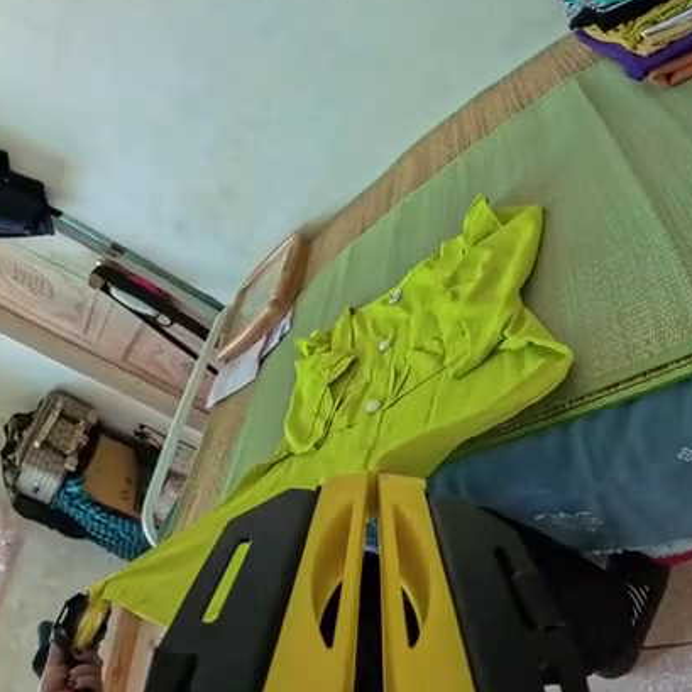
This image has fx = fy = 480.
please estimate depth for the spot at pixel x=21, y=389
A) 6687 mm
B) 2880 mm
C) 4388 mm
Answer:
B)
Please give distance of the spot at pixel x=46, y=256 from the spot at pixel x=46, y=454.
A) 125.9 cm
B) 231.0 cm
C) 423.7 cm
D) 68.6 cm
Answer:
A)
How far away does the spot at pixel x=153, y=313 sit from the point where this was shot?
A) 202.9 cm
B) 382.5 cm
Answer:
A)
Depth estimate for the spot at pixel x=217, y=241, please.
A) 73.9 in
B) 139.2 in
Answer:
A)
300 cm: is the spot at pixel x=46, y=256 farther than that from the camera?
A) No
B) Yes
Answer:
A)
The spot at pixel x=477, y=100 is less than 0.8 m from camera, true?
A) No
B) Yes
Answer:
A)
